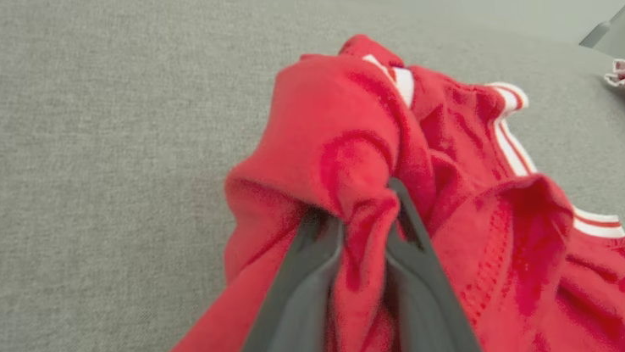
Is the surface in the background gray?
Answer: Yes, the background surface is gray.
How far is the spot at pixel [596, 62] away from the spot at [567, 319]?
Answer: 37.3 cm
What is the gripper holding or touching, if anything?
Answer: A piece of red fabric
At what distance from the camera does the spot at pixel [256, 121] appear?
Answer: 22.6 cm
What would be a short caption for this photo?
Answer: Gripper pinching red cloth with white-striped trim
